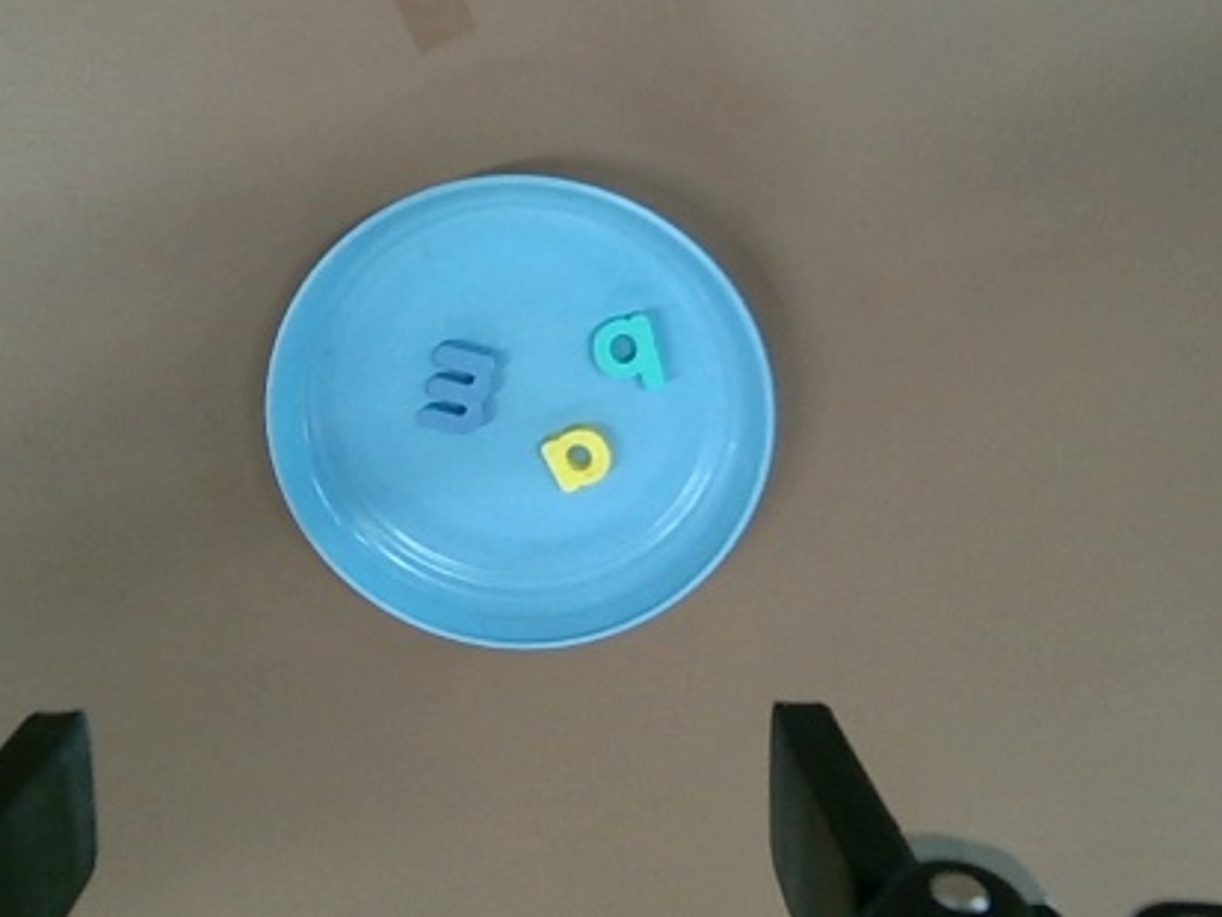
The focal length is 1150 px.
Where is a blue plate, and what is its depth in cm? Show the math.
Pixel: (581, 317)
Edges: (267, 411), (773, 411)
Apparent size = 773 - 267 = 506 px
True size ≈ 19.8 cm
Distance = focal length * true size / apparent size = 1150 * 19.8 / 506 = 45.0 cm
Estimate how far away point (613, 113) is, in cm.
43.7
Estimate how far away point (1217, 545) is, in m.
0.472
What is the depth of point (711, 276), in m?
0.428
